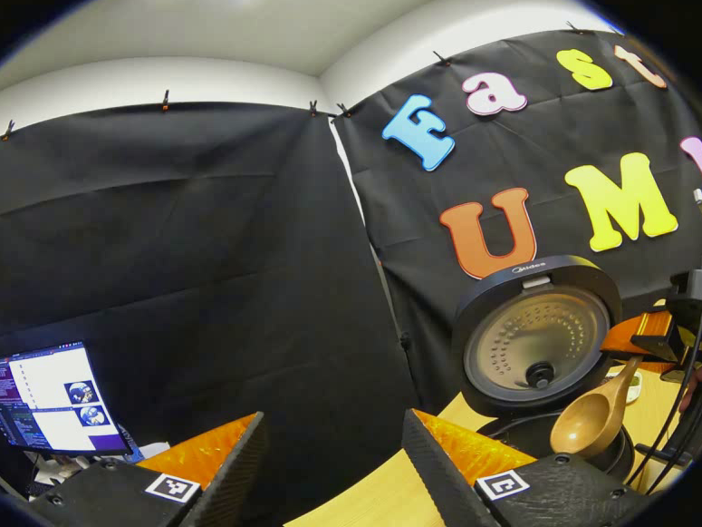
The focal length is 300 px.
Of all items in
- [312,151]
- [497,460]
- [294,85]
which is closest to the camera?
[497,460]

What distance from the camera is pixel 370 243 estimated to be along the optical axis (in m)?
1.163

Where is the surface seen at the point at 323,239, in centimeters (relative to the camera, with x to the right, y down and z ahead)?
(-9.6, -9.6, 102.1)

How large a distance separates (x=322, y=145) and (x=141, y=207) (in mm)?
765

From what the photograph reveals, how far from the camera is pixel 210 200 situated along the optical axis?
30.51 inches

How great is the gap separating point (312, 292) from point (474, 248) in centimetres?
55.7

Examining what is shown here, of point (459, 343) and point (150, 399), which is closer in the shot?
point (459, 343)

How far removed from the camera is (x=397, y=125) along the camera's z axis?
1.039m

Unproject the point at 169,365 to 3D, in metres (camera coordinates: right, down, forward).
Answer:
(-0.489, 0.302, 0.622)

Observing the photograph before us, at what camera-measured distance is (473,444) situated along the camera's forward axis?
0.092 m

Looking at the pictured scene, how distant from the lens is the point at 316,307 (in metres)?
0.940

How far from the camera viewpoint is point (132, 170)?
0.601m

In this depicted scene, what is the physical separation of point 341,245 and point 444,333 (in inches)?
20.91

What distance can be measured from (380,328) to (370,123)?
97.6 cm

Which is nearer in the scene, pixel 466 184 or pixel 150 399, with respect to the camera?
pixel 150 399

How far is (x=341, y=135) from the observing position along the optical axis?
3.925 feet

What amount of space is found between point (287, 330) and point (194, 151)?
2.323 feet

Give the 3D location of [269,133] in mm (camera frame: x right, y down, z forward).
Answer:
(-294, -555, 950)

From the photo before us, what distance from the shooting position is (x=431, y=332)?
1.033 metres

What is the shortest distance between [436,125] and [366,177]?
0.377m

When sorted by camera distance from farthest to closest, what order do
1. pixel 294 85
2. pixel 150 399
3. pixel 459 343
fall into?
pixel 294 85 > pixel 150 399 > pixel 459 343

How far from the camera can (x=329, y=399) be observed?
86.6 centimetres

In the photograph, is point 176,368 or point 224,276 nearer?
point 176,368
